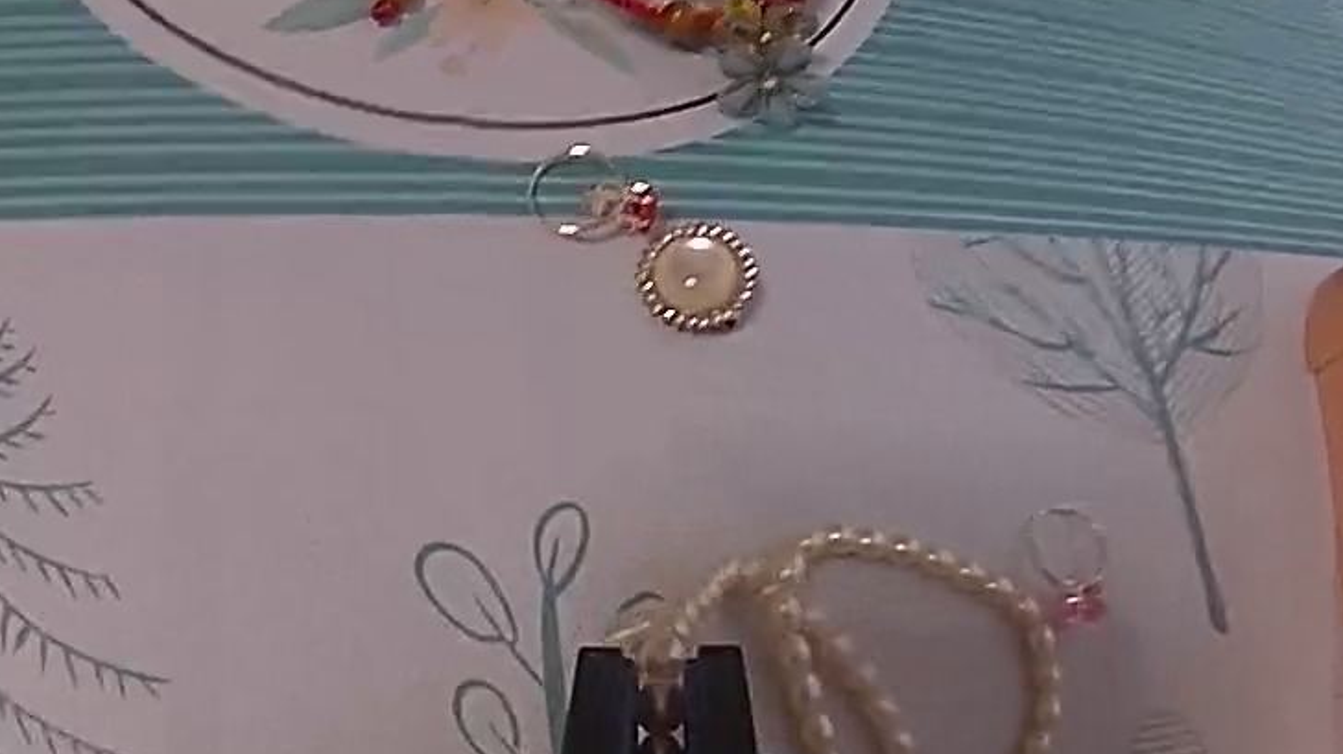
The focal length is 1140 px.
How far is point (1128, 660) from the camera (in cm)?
19.2
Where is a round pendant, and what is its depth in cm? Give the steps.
Position in the image: (698, 271)
Opposite edges: (637, 278), (757, 278)
Apparent size = 757 − 637 = 120 px
Real size ≈ 2.1 cm
Depth = focal length × real size / apparent size = 1140 × 2.1 / 120 = 19.9 cm
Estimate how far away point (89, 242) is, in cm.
16.2
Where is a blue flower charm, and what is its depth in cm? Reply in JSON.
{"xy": [770, 80], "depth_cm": 20.7}
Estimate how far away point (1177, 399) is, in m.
0.219
